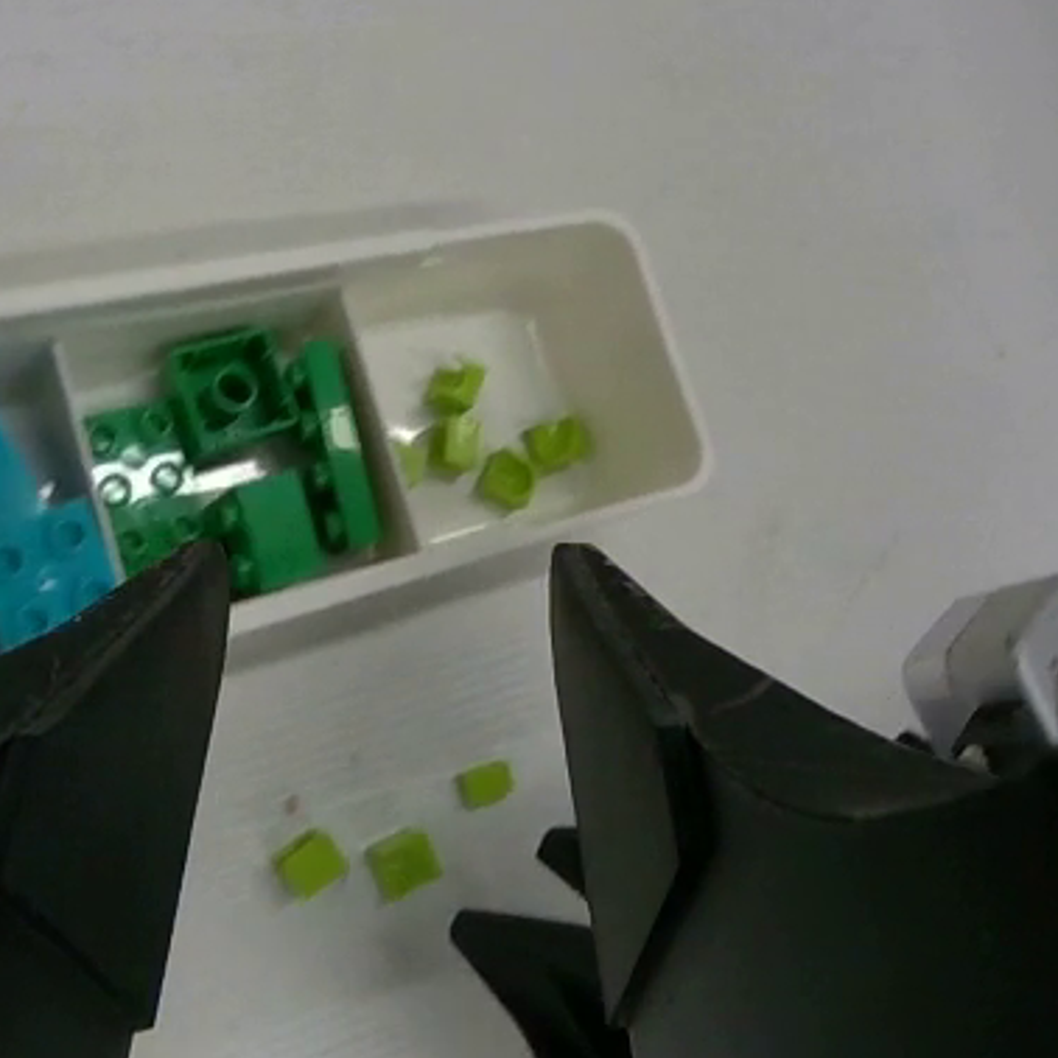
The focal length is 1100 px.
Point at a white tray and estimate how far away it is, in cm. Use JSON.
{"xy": [547, 303], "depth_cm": 40.2}
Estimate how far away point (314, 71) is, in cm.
39.9
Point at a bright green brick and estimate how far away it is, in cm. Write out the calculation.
Location: (404, 863)
Endpoints: (372, 878), (432, 848)
Apparent span = √((432 - 372)² + (878 - 848)²) = 67 px
Actual span ≈ 2.0 cm
Depth = focal length · actual span / apparent span = 1100 · 2.0 / 67 = 32.8 cm
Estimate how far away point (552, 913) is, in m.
0.359
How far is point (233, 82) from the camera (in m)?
0.383
